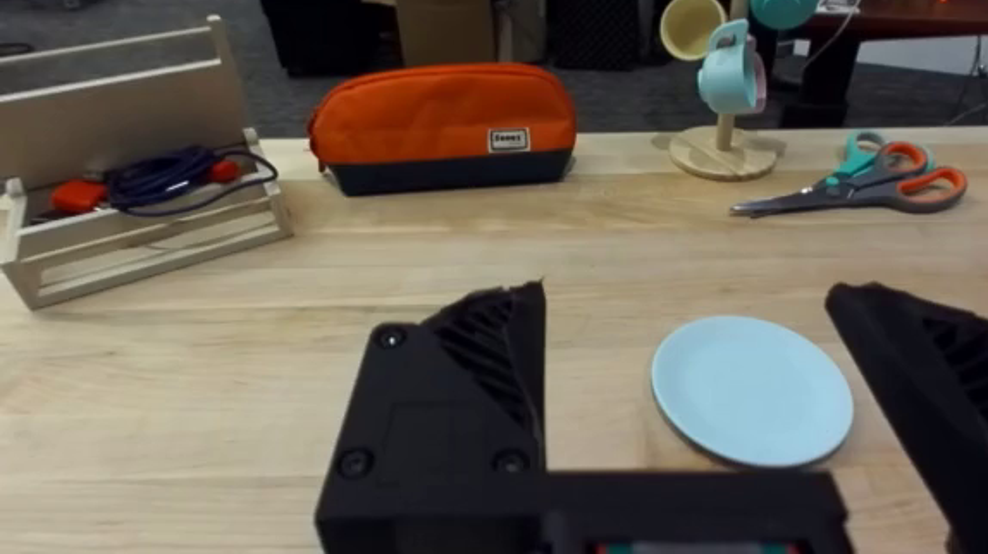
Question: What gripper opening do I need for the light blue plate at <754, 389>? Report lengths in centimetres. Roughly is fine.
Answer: approximately 11 cm

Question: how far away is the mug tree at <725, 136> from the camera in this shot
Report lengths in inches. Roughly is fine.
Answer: approximately 23 in

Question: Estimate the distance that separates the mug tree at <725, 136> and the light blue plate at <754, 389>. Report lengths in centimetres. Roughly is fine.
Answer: approximately 30 cm

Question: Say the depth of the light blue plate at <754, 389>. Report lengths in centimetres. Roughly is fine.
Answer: approximately 37 cm

